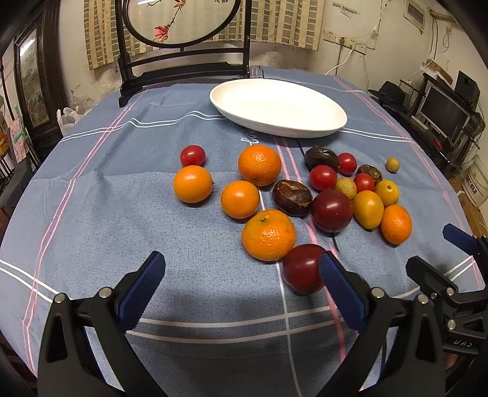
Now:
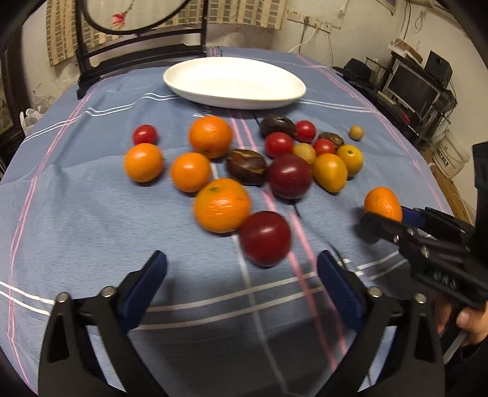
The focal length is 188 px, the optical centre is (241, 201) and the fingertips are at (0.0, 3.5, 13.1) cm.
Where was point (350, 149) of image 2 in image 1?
[389, 184]
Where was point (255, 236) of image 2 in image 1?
[297, 266]
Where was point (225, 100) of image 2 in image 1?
[272, 127]
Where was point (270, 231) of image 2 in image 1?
[312, 263]
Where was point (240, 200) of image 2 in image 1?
[287, 232]
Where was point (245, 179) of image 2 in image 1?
[290, 211]
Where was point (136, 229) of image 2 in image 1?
[180, 248]
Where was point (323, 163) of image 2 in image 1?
[363, 200]
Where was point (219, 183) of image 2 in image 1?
[268, 214]
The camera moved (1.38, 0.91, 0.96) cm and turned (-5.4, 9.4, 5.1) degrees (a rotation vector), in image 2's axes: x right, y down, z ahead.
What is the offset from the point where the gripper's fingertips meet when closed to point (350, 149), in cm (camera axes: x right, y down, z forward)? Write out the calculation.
Same point in image 1: (389, 184)
Lens distortion: too large to triangulate
Depth by eye ≈ 18.1 cm
Right of the camera ≈ 12.4 cm
Down from the camera ≈ -5.8 cm
From the fingertips = (right, down, depth) − fingertips = (12.4, -5.8, 18.1) − (0.0, 3.5, 13.1) = (12.4, -9.3, 5.0) cm
If I closed now, would that point be between the fingertips? no
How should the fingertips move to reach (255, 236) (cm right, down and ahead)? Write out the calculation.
Same point in image 1: (297, 266)
Lens distortion: too large to triangulate
Depth by eye ≈ 11.6 cm
Right of the camera = (x − centre x) × depth ÷ focal length = (255 − 241) × 11.6 ÷ 188 = 0.9 cm
Down from the camera = (y − centre y) × depth ÷ focal length = (236 − 201) × 11.6 ÷ 188 = 2.2 cm
From the fingertips = (right, down, depth) − fingertips = (0.9, 2.2, 11.6) − (0.0, 3.5, 13.1) = (0.9, -1.3, -1.5) cm
If I closed now, would that point be between the fingertips? maybe
